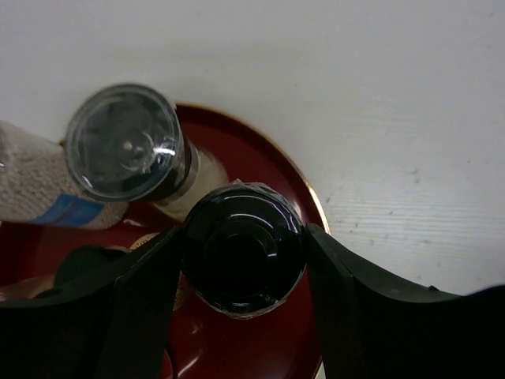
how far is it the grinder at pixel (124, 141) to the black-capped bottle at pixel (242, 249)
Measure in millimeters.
Going straight from the grinder at pixel (124, 141) to the black-capped bottle at pixel (242, 249) covers 79 millimeters.
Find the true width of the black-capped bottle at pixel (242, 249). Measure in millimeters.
From the image, the width of the black-capped bottle at pixel (242, 249) is estimated at 54 millimeters.
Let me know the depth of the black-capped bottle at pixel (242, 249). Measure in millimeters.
The camera is separated from the black-capped bottle at pixel (242, 249) by 131 millimeters.
